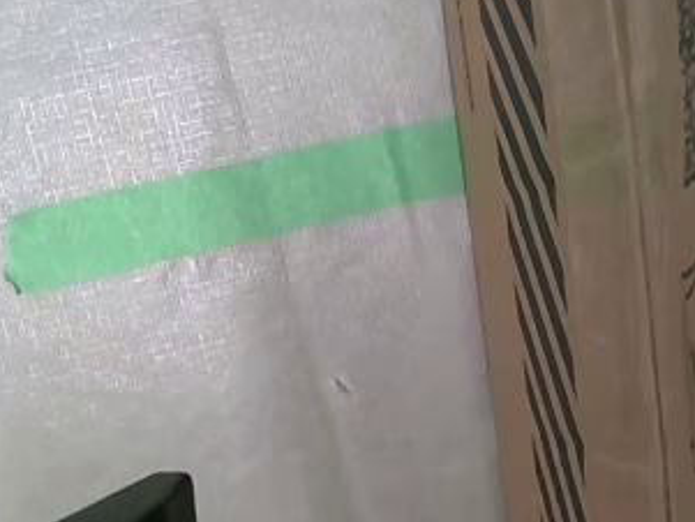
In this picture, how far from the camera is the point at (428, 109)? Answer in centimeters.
22.6 centimeters
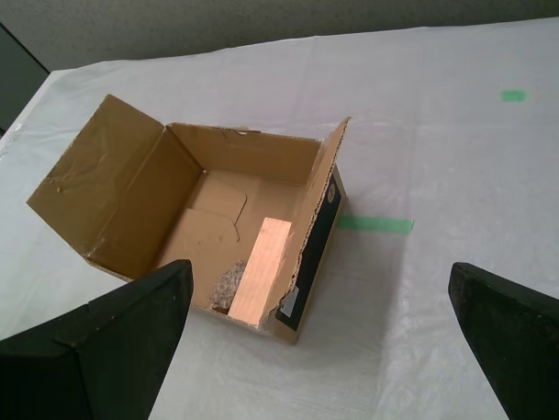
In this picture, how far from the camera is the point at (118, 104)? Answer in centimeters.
42.4 centimeters
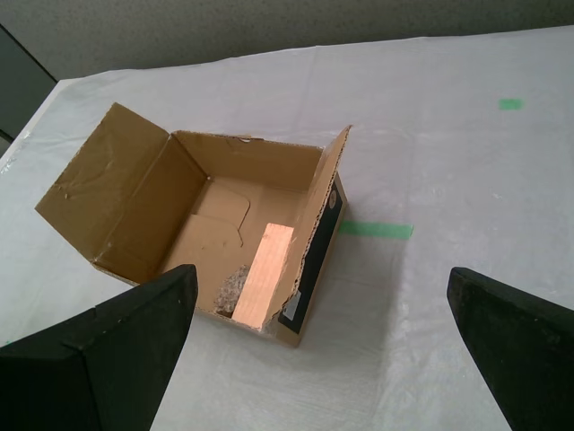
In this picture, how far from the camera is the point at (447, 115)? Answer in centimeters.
49.2 centimeters
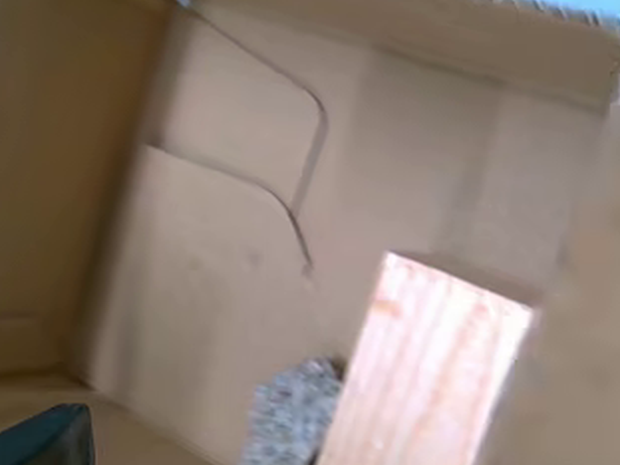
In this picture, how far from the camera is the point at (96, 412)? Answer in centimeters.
35.7 centimeters
